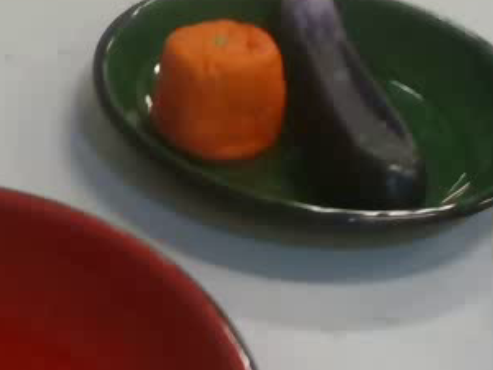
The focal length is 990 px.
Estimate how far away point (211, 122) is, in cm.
46.4
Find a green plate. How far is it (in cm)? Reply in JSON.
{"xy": [475, 114], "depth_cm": 52.5}
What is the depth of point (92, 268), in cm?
37.9
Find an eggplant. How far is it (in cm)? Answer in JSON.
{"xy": [365, 163], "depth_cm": 43.6}
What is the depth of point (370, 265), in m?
0.440
